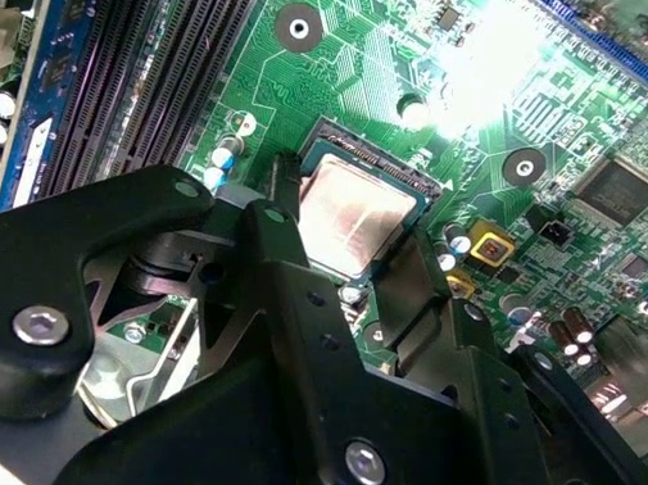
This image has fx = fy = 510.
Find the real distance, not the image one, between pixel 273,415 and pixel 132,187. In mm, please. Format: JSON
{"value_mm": 55}
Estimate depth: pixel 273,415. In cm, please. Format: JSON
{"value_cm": 7.2}
